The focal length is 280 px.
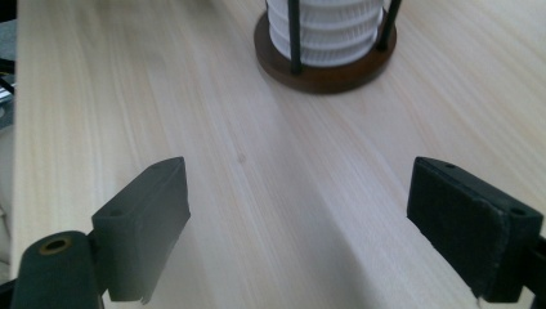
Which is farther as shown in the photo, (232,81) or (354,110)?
(232,81)

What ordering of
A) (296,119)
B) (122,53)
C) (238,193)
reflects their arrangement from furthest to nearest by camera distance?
(122,53), (296,119), (238,193)

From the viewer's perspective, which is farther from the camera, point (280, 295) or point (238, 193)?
point (238, 193)

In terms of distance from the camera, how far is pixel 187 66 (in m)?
0.224

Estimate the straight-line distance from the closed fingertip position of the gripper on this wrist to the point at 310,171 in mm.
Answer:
63

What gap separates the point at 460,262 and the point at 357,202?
87mm

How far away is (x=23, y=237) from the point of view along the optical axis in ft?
0.562

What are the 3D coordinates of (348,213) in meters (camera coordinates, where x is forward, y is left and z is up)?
(0.160, -0.043, -0.034)

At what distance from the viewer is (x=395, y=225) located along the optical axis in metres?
0.154

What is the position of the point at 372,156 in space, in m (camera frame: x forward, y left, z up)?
(0.174, -0.062, -0.001)

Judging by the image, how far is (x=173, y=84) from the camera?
0.217 m

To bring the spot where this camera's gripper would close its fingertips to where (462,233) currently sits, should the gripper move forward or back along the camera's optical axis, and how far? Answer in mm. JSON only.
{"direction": "back", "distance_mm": 38}

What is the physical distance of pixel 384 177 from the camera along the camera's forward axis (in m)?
0.167

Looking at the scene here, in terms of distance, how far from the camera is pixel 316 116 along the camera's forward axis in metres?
0.191

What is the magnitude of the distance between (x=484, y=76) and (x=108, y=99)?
27.5cm

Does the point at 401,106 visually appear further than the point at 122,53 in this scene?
No

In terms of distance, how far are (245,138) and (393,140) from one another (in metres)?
0.096

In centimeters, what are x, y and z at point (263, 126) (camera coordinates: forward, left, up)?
(19.1, 0.6, 1.9)

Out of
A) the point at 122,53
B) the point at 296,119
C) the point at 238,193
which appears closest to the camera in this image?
the point at 238,193

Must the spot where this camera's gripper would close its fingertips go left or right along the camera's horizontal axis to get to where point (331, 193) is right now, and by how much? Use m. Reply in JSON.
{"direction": "right", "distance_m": 0.026}

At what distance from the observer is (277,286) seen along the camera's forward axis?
14.6cm

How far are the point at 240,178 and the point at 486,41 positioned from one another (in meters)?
0.206

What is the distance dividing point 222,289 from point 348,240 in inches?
2.86

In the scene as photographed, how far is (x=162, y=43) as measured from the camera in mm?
239

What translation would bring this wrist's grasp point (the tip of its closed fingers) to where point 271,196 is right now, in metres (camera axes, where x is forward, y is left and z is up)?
(0.056, 0.010, -0.019)

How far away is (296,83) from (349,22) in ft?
0.163

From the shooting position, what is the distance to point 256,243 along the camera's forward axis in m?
0.157
